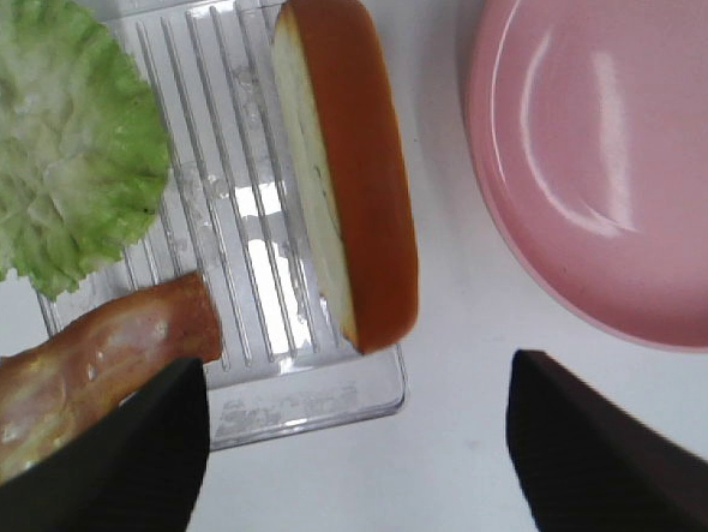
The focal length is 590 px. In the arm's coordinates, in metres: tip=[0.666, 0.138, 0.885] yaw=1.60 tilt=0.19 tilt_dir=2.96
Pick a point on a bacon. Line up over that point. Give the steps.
Bacon: pixel (46, 393)
Where the gripper would land: (346, 337)
Offset right in the picture ~ -0.105 m
Offset up in the picture ~ -0.042 m
Picture right, in the arm's axes = (cos(yaw), sin(yaw)) = (cos(1.60), sin(1.60)) = (-0.029, 1.000)
Picture up, in the arm's axes = (-sin(yaw), cos(yaw)) = (-1.000, -0.029)
Move = offset right * picture right + offset up * picture up = -0.105 * (-0.029, 1.000) + (-0.042) * (-1.000, -0.029) = (0.045, -0.104) m
Target = tip + move = (0.666, 0.138) + (0.045, -0.104) = (0.711, 0.034) m
Length of the move = sqrt(0.045**2 + (-0.104)**2) = 0.113 m
Already lined up (within 0.02 m)? 0.113 >= 0.02, so no
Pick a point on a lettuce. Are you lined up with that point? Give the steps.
Lettuce: pixel (72, 155)
Where the gripper would land: (346, 337)
Offset right in the picture ~ -0.109 m
Offset up in the picture ~ 0.041 m
Picture right, in the arm's axes = (cos(yaw), sin(yaw)) = (cos(1.60), sin(1.60)) = (-0.029, 1.000)
Picture up, in the arm's axes = (-sin(yaw), cos(yaw)) = (-1.000, -0.029)
Move = offset right * picture right + offset up * picture up = -0.109 * (-0.029, 1.000) + 0.041 * (-1.000, -0.029) = (-0.038, -0.110) m
Target = tip + move = (0.666, 0.138) + (-0.038, -0.110) = (0.628, 0.028) m
Length of the move = sqrt((-0.038)**2 + (-0.110)**2) = 0.116 m
Lined up (within 0.02 m)? 0.116 >= 0.02, so no
